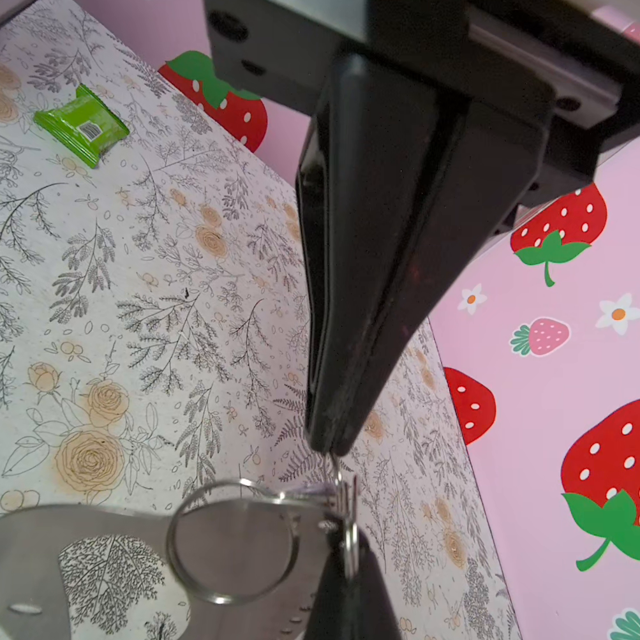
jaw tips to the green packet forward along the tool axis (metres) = 0.364
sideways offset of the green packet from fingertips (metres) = left 0.239
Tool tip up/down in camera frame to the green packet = up
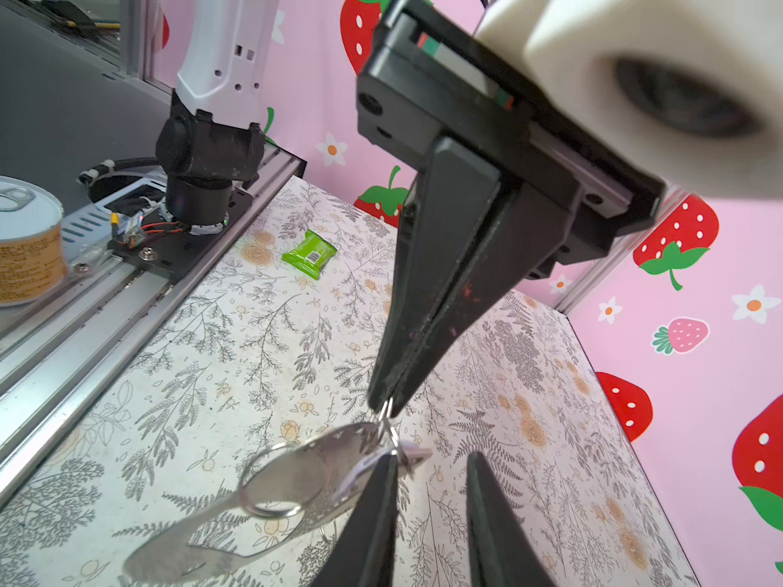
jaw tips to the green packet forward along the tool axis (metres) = 0.381
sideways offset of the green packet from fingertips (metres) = left 0.168
